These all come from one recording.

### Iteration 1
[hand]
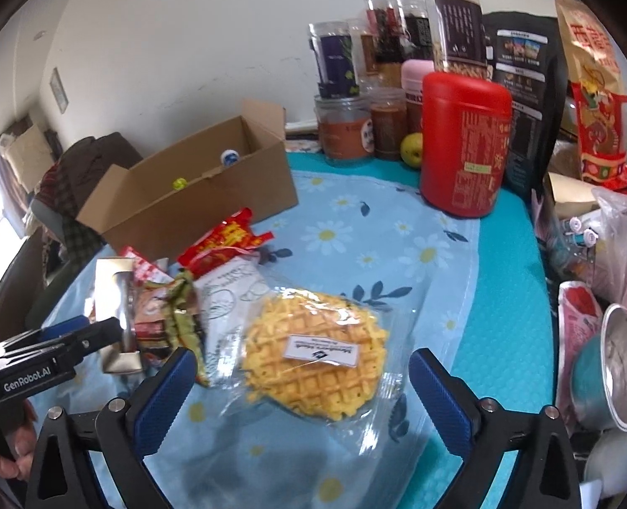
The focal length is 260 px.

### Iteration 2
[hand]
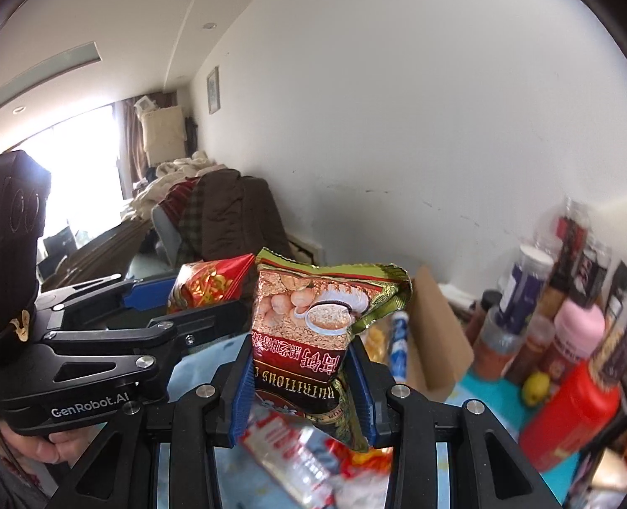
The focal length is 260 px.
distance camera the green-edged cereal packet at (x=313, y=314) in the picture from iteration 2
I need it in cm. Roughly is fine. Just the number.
9
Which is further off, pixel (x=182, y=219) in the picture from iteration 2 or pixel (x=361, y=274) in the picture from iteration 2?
pixel (x=182, y=219) in the picture from iteration 2
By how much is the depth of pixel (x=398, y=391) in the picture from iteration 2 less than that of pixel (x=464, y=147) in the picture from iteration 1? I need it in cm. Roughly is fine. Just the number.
13
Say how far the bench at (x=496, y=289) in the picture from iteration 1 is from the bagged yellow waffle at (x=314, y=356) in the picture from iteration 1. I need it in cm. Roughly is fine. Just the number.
17
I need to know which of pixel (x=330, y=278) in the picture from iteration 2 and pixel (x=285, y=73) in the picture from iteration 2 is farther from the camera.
pixel (x=285, y=73) in the picture from iteration 2
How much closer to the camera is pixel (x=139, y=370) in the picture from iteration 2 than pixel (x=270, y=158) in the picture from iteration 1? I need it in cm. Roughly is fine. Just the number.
20
